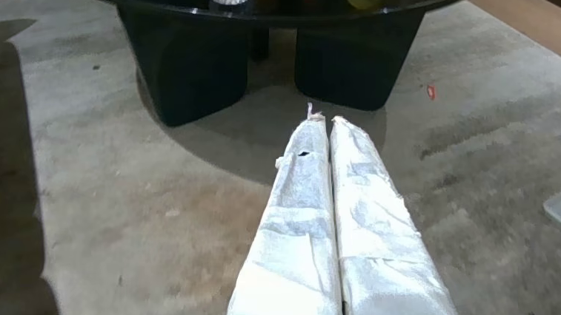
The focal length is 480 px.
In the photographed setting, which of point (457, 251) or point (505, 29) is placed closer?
point (457, 251)

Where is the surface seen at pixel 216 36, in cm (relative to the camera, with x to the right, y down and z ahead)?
(-13.9, -26.2, 104.3)

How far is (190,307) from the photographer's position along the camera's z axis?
31.98 inches

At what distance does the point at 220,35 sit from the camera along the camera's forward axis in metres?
1.045

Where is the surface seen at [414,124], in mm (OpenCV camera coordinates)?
(335, -81, 1199)

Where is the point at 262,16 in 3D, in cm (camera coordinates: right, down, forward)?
(-2.5, -19.7, 67.3)

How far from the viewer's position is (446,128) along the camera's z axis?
1.194 metres

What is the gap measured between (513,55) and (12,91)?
1441 millimetres

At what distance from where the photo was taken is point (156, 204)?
97.5cm

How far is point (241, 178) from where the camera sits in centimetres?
104.1

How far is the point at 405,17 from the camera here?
72.1 cm

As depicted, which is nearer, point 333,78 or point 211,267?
point 211,267

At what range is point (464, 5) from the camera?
5.653 feet

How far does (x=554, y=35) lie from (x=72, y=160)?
154.5 centimetres

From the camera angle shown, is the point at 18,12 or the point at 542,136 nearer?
the point at 542,136

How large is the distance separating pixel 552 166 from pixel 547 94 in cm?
31.1

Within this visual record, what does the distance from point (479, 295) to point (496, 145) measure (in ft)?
1.449

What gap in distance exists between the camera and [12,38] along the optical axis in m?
1.442

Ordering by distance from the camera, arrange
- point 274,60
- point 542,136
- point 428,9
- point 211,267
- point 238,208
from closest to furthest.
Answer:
point 428,9 < point 211,267 < point 238,208 < point 542,136 < point 274,60

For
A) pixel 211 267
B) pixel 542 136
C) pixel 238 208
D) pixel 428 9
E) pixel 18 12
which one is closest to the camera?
pixel 428 9

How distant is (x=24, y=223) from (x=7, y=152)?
0.231m

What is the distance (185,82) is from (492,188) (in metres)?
0.719

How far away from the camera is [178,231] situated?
3.051 feet
